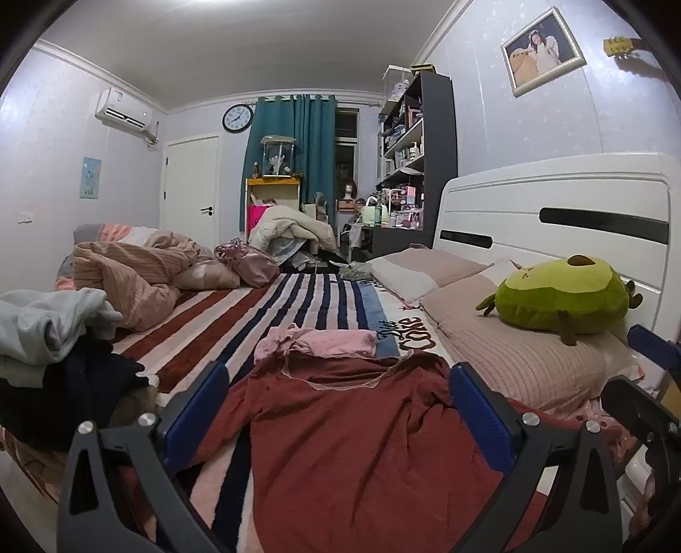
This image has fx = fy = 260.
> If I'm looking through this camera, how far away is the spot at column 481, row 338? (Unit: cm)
In camera coordinates, the spot at column 481, row 338 has a depth of 52.8 cm.
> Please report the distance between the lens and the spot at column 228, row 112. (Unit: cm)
Looking through the camera, the spot at column 228, row 112 is about 268.4 cm away.
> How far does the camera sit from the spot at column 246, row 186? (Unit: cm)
From the look of it, the spot at column 246, row 186 is 276.4 cm from the camera.
